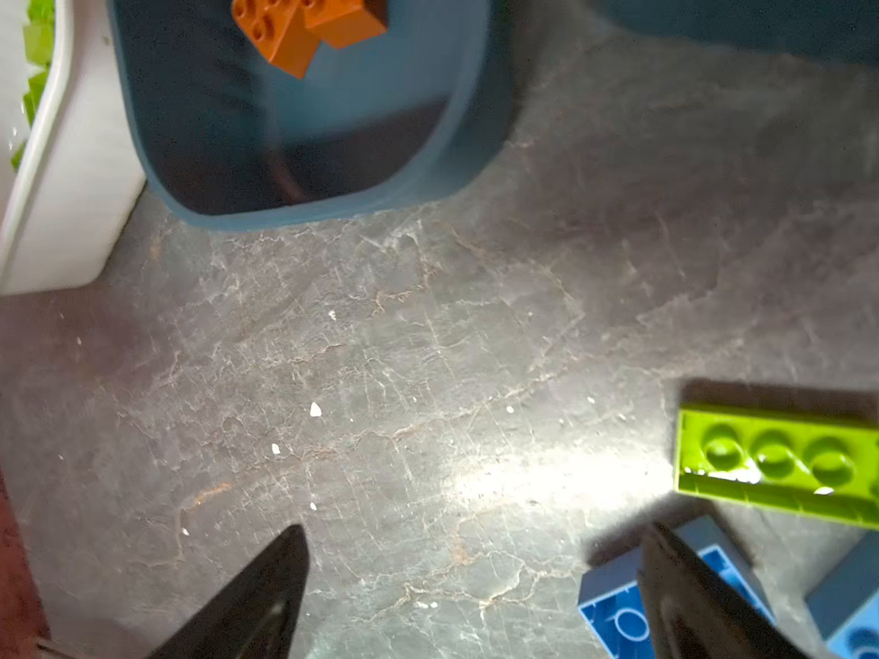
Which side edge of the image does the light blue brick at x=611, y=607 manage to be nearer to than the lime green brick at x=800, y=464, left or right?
Left
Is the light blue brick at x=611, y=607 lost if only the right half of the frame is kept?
No
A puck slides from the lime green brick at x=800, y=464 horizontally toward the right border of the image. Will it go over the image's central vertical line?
No
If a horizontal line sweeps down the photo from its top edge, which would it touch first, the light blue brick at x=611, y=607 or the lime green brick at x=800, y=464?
The lime green brick
